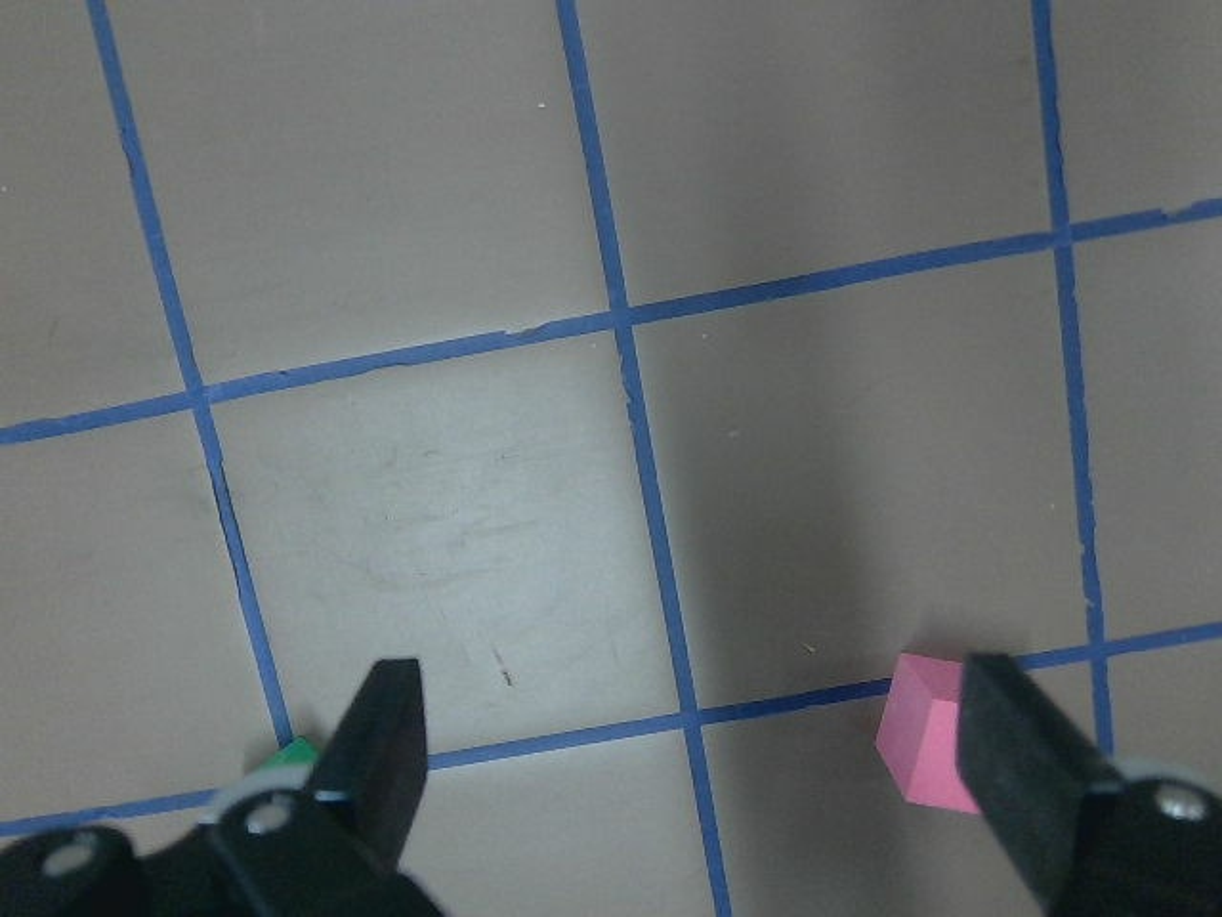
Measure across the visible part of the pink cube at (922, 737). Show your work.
True span: about 8.1 cm
Endpoints: (913, 654), (931, 806)
Span in pixels = sqrt((931 - 913)^2 + (806 - 654)^2) = 153 px
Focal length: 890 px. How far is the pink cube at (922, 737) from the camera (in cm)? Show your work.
Depth = focal length * true span / span in pixels = 890 * 8.1 / 153 = 47.1 cm
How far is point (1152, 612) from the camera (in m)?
0.51
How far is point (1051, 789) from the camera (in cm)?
11.2
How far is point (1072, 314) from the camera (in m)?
0.48
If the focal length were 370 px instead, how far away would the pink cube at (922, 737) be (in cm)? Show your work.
Depth = focal length * true span / span in pixels = 370 * 8.1 / 153 = 19.6 cm
